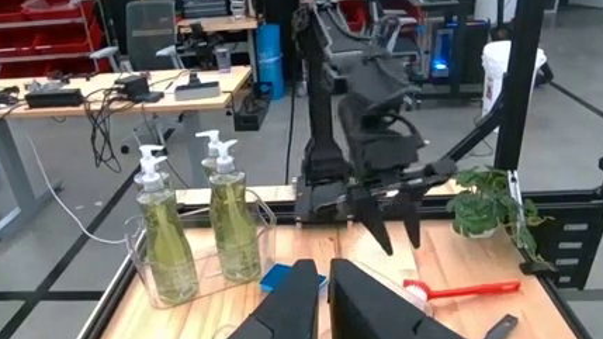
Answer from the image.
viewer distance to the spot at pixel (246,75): 246.9 cm
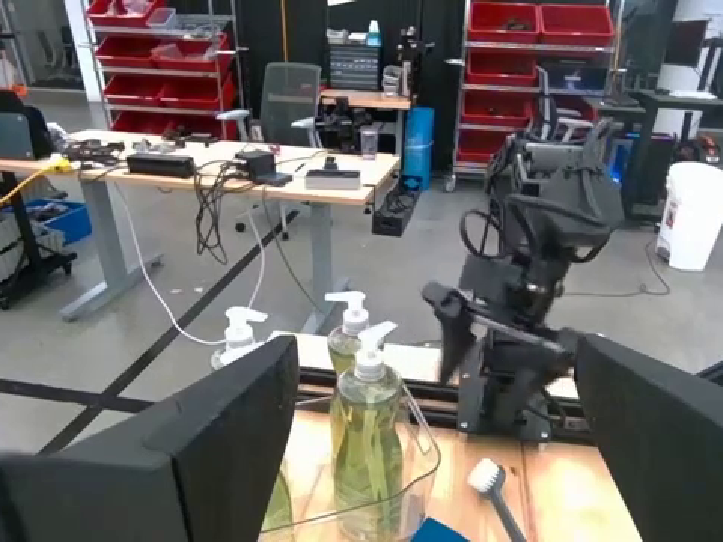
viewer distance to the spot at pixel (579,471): 60.2 cm
